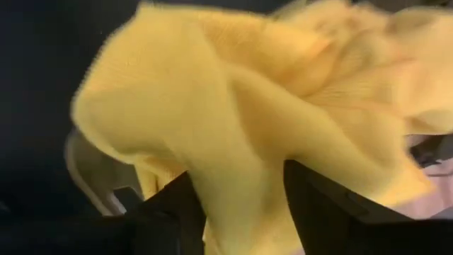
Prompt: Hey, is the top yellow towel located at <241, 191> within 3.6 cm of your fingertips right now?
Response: yep

